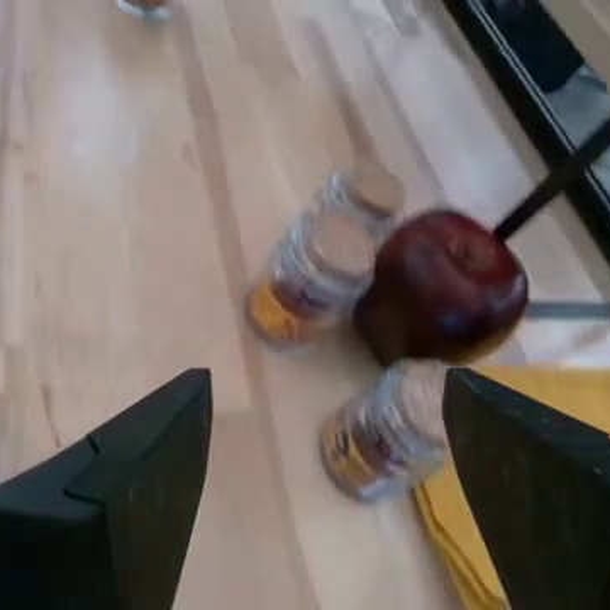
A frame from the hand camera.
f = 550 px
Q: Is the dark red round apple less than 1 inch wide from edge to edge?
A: no
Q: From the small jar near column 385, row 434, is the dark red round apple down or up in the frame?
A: up
